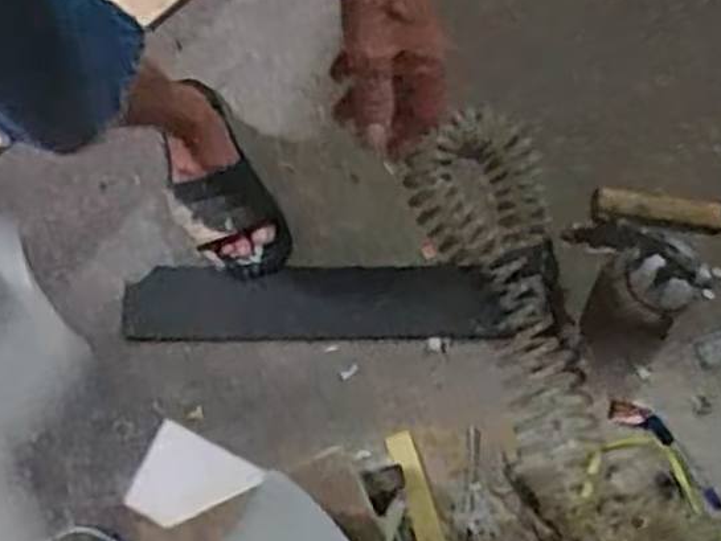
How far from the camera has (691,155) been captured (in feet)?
3.87

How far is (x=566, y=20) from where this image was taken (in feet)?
3.97

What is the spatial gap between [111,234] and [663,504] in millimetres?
755

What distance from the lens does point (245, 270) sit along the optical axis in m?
1.19

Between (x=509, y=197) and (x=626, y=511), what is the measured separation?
1.318ft

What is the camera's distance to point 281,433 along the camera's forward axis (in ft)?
3.80

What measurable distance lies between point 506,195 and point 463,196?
5.4cm

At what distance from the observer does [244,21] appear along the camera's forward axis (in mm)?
1255

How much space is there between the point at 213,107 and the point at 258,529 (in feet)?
1.98

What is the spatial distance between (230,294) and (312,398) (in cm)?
16.7

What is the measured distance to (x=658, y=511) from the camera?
1102 mm

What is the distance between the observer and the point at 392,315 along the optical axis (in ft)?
3.84

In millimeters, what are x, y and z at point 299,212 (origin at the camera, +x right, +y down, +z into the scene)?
(-76, -74, 1192)

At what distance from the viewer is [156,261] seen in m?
1.21

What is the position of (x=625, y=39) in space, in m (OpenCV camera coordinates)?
(0.352, -0.308, 1.210)

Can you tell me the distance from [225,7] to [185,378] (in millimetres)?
494

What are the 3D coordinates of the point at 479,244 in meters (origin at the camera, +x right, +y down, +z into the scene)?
(0.151, -0.033, 1.175)

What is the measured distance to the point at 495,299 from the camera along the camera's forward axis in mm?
1161
